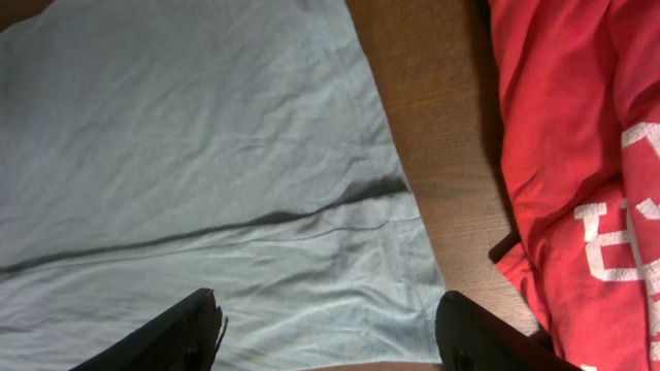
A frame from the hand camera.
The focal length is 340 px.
Which way should the wrist camera pan, right or left, to bring the cloth at (202, 173) to the middle of the image? Answer in JSON.
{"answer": "left"}

Relative to the red garment at (575, 46), is the camera's pointing error a leftward one? Answer in JSON.
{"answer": "yes"}

Hit the red garment at (575, 46) from its left side, as seen in the image: would it move toward the picture's middle? Answer in JSON.
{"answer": "no"}

